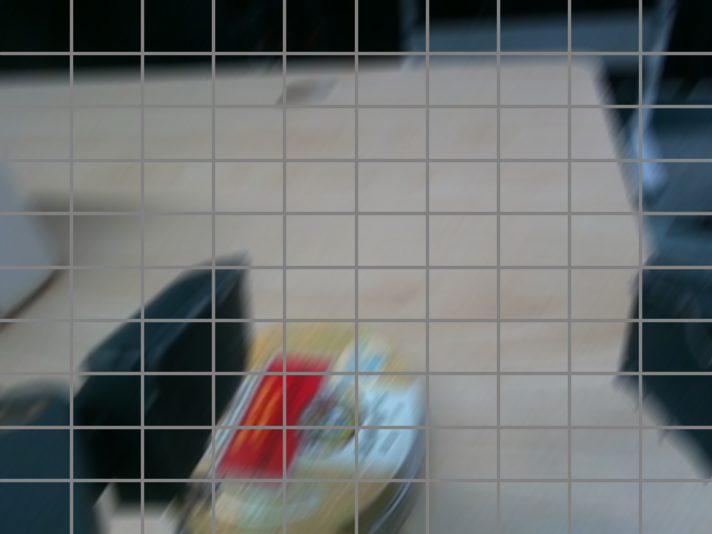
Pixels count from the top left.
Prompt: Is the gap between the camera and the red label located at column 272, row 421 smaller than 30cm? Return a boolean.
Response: true

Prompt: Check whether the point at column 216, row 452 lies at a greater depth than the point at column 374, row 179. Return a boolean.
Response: false

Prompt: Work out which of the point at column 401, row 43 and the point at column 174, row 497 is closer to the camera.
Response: the point at column 174, row 497

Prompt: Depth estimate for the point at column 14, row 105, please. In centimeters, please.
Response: 52.7cm

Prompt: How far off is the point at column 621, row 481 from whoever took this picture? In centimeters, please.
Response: 12.6cm

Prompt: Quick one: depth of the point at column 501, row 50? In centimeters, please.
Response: 151.4cm

